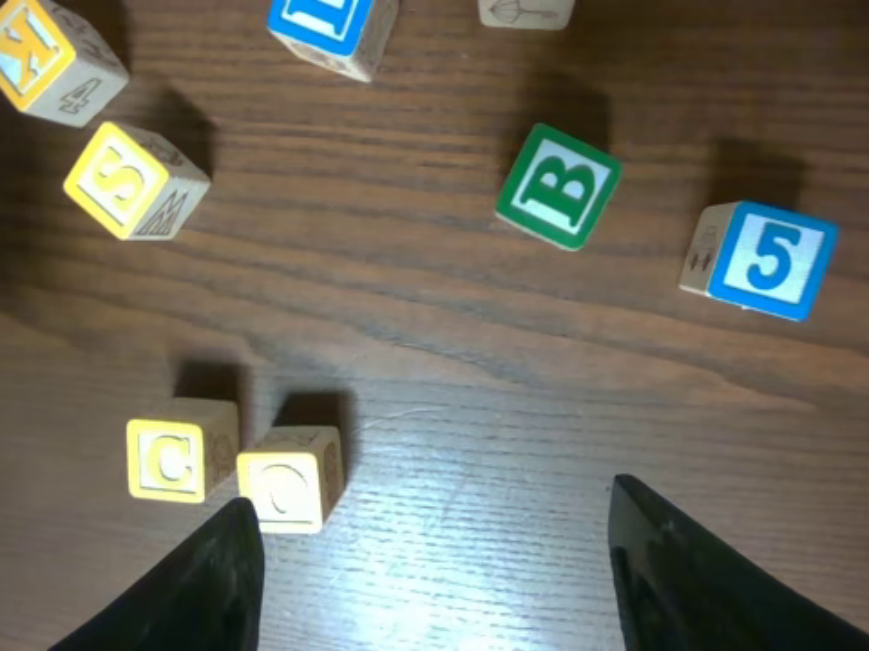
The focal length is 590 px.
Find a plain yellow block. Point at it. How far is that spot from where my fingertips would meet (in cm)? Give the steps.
Where the fingertips would meet: pixel (416, 538), depth ~ 9.5 cm
Plain yellow block: pixel (292, 467), depth ~ 20.3 cm
Forward = object depth - fingertip depth = 20.3 - 9.5 = 10.8 cm
Right of the fingertips ~ -4.3 cm
Down from the fingertips ~ 1.5 cm
Total distance = sqrt(forward**2 + right**2 + down**2) = sqrt(10.8**2 + (-4.3)**2 + 1.5**2) = 11.7 cm
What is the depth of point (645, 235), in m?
0.206
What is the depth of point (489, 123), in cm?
20.9
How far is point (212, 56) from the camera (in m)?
0.220
